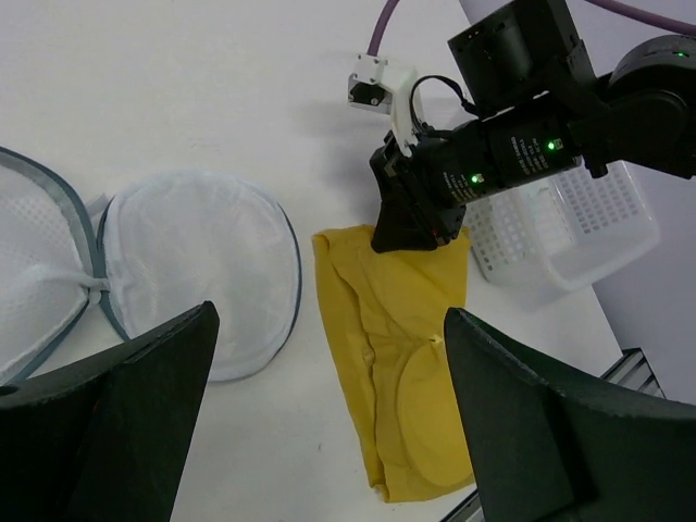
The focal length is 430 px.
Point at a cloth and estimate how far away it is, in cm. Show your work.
Position in the image: (385, 303)
Opposite edges: (391, 252), (395, 501)
Apparent size = √((395 − 391)² + (501 − 252)²) = 249 px
True size ≈ 22.4 cm
Distance from the camera = focal length × true size / apparent size = 430 × 22.4 / 249 = 38.7 cm
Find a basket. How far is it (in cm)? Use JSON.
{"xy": [567, 228], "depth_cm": 68.5}
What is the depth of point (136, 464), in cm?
9.4
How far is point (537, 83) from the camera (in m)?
0.271
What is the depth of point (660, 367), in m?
0.670
